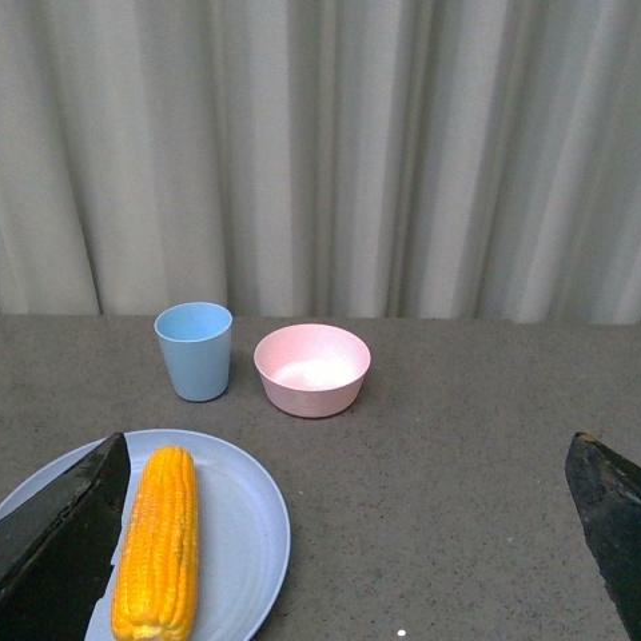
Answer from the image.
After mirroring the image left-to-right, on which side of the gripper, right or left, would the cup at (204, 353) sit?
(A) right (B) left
A
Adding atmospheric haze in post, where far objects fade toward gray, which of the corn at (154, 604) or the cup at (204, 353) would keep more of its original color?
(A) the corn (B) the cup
A
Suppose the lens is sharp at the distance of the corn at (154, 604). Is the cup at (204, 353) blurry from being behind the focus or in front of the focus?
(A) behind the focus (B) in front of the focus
A
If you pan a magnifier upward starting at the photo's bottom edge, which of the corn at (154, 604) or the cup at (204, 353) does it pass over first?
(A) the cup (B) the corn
B
